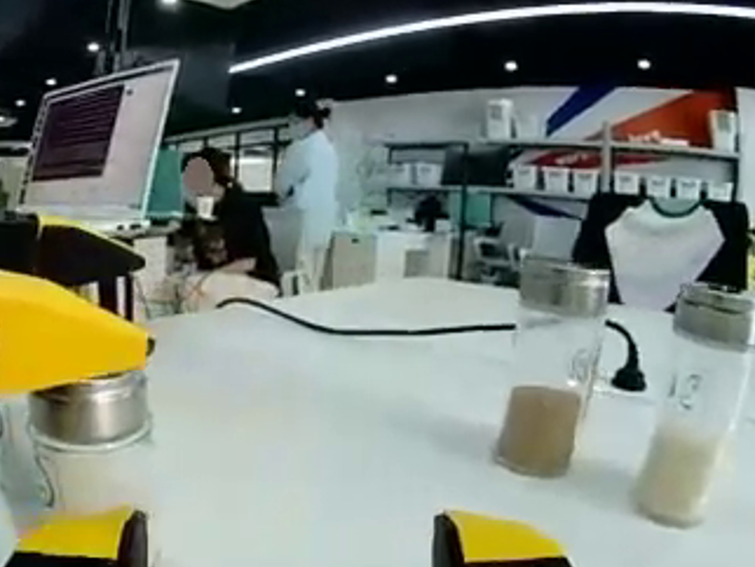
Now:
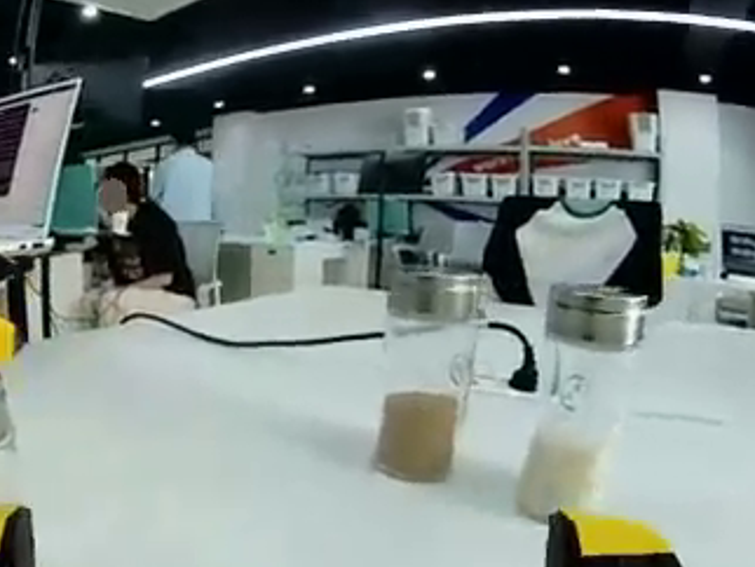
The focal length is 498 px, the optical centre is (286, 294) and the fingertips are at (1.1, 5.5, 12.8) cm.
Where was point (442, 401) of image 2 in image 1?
[564, 397]
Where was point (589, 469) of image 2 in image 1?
[705, 471]
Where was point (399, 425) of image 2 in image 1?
[523, 419]
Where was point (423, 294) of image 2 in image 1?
[555, 286]
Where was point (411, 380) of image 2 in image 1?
[535, 374]
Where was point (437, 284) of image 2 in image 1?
[569, 278]
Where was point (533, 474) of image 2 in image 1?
[654, 473]
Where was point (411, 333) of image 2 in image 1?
[539, 326]
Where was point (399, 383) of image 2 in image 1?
[524, 376]
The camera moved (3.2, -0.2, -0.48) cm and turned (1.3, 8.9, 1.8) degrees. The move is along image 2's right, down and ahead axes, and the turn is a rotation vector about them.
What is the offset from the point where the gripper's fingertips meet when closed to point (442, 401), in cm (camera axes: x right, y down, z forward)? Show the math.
Same point in image 1: (564, 397)
Lens distortion: too large to triangulate
Depth: about 26.7 cm
Right of the camera: about 8.8 cm
Down from the camera: about 6.1 cm
From the fingertips = (right, down, depth) - fingertips = (8.8, 6.1, 26.7) - (1.1, 5.5, 12.8) = (7.7, 0.6, 13.9) cm
Would the fingertips close on that exact spot? no
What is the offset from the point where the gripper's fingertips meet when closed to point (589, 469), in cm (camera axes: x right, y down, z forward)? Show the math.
Same point in image 1: (705, 471)
Lens distortion: too large to triangulate
Depth: about 20.5 cm
Right of the camera: about 15.2 cm
Down from the camera: about 8.8 cm
From the fingertips = (right, down, depth) - fingertips = (15.2, 8.8, 20.5) - (1.1, 5.5, 12.8) = (14.1, 3.3, 7.7) cm
Would the fingertips close on that exact spot? no
